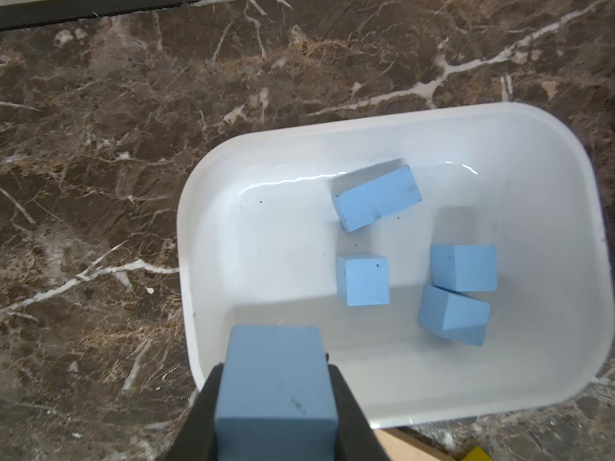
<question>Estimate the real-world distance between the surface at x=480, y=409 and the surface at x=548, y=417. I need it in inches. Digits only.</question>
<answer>5.0</answer>
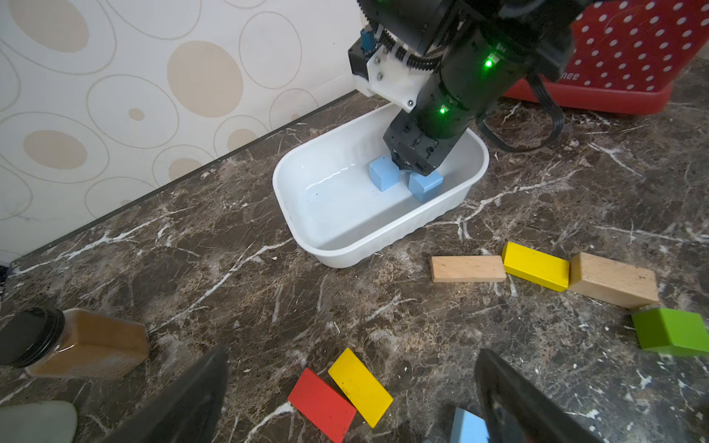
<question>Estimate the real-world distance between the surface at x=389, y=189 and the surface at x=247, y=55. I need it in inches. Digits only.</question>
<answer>11.9</answer>
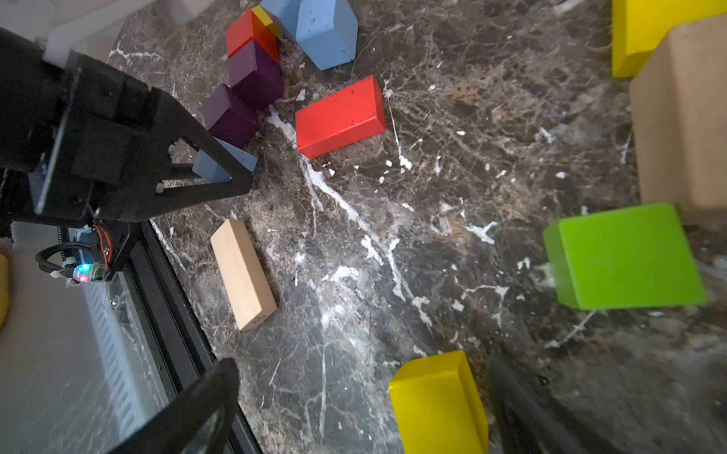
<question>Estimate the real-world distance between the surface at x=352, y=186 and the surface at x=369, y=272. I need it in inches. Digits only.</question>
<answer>2.1</answer>
